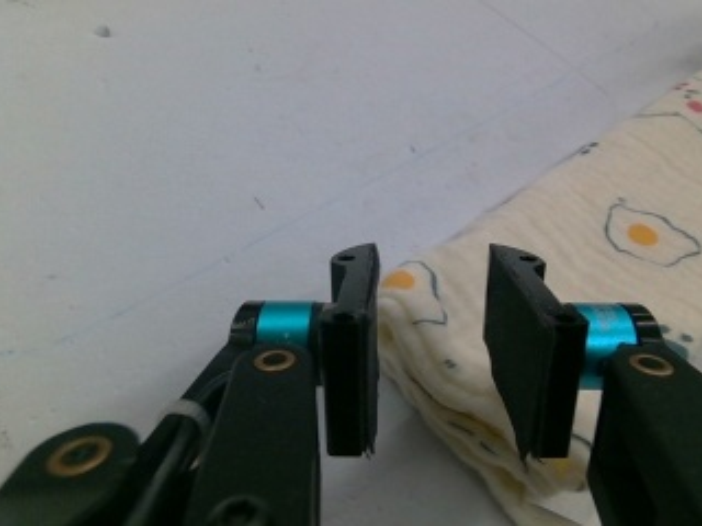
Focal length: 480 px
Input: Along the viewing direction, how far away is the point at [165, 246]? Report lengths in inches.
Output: 5.6 inches
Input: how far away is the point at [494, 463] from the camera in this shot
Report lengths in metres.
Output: 0.110 metres
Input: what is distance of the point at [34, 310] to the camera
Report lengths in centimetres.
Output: 12.5 centimetres
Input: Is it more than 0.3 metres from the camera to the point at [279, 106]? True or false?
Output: False
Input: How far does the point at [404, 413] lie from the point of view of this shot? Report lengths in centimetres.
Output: 12.5 centimetres
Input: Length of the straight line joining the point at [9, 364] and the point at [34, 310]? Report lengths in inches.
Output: 0.6 inches
